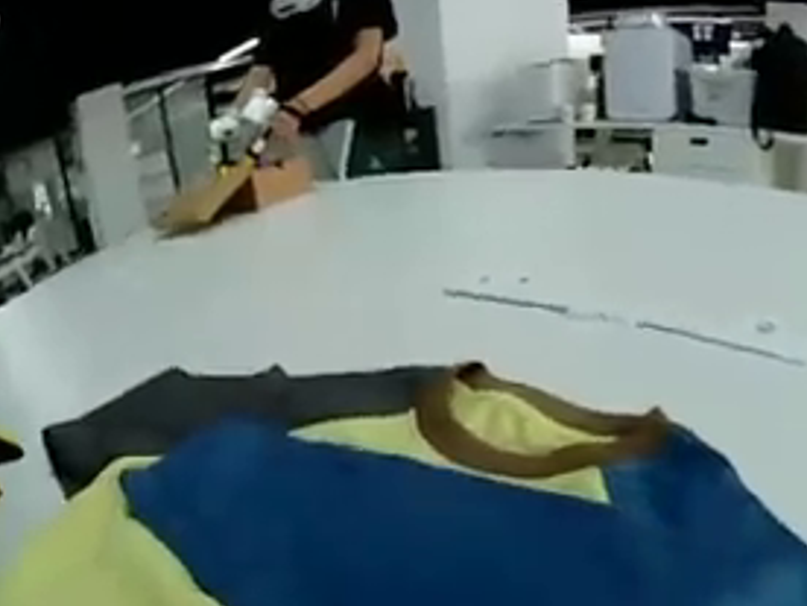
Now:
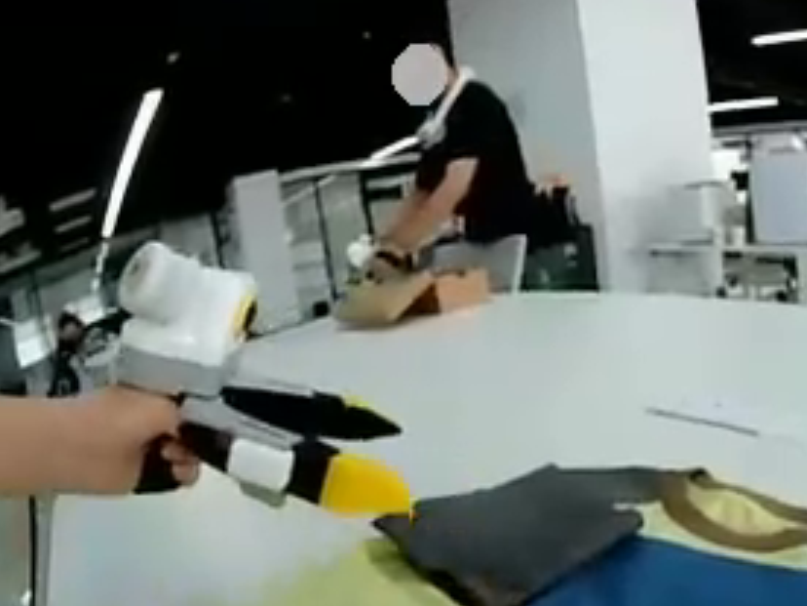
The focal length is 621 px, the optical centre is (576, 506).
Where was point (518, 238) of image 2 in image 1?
[345, 124]
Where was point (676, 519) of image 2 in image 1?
[427, 435]
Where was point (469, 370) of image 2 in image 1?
[260, 270]
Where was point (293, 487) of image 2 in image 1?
moved
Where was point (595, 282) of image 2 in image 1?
[435, 165]
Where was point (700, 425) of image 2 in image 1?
[500, 305]
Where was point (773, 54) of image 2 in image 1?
out of view
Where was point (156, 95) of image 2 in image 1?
out of view
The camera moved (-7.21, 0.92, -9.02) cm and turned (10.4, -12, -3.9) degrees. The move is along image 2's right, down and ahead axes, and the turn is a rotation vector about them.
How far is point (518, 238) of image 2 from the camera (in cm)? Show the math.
Same point in image 1: (345, 124)
Lens distortion: too large to triangulate
Depth by eye ≈ 155.0 cm
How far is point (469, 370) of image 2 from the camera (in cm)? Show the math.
Same point in image 1: (260, 270)
Lens distortion: too large to triangulate
Depth by eye ≈ 83.8 cm
